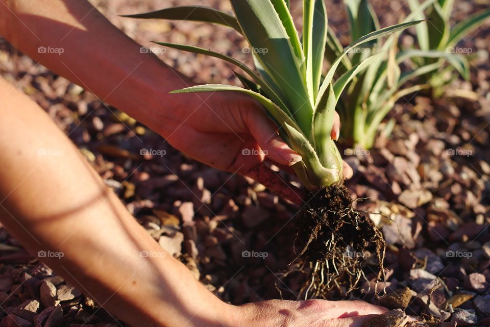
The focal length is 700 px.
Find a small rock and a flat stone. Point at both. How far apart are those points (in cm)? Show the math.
Small rock: pixel (396, 299), depth ~ 63.3 cm
Flat stone: pixel (421, 280), depth ~ 66.5 cm
Gap across the image ~ 3.3 cm
Depth gap = 66.5 - 63.3 = 3.2 cm
Distance = sqrt(gap across the image**2 + depth gap**2) = sqrt(3.3**2 + 3.2**2) = 4.6 cm
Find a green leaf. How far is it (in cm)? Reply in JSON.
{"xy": [234, 62], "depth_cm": 61.6}
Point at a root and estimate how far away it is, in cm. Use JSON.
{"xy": [337, 245], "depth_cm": 65.2}
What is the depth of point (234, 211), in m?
0.76
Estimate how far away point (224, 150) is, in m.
0.70
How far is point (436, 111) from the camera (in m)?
0.92
